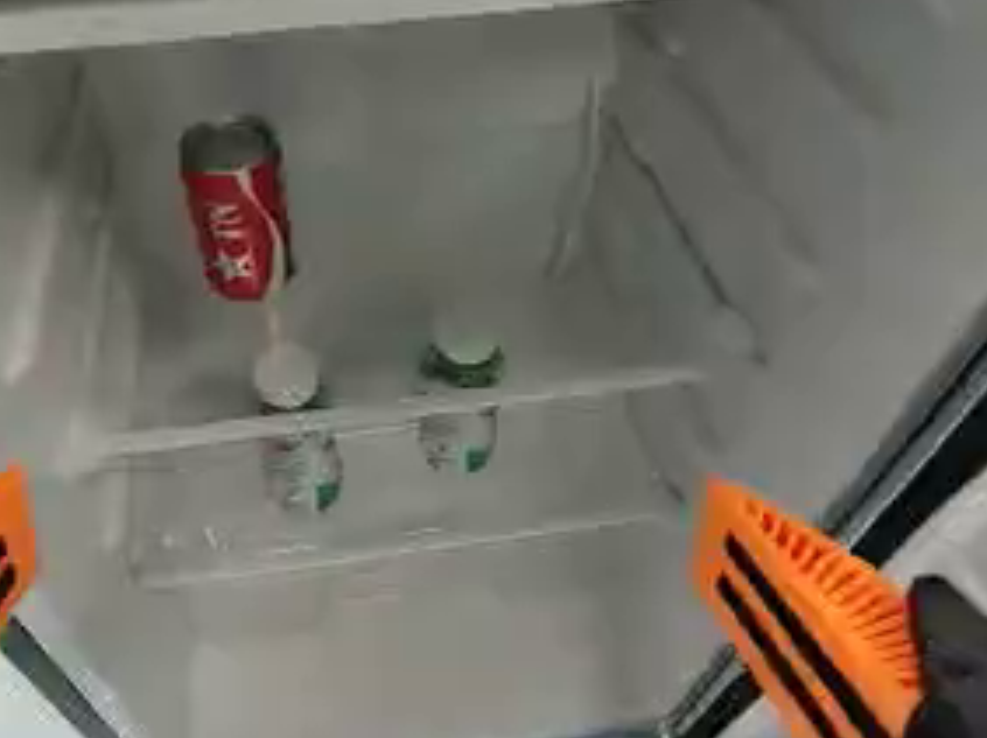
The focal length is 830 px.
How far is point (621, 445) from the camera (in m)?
0.632
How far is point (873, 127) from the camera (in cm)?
36.3
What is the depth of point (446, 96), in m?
0.627
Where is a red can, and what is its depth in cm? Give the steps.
Pixel: (229, 162)
Opposite edges: (224, 123), (253, 299)
Span in the image = √((253 − 224)² + (299 − 123)²) = 178 px
Real span ≈ 10.6 cm
Distance = focal length × real span ÷ span in the image = 830 × 10.6 ÷ 178 = 49.4 cm
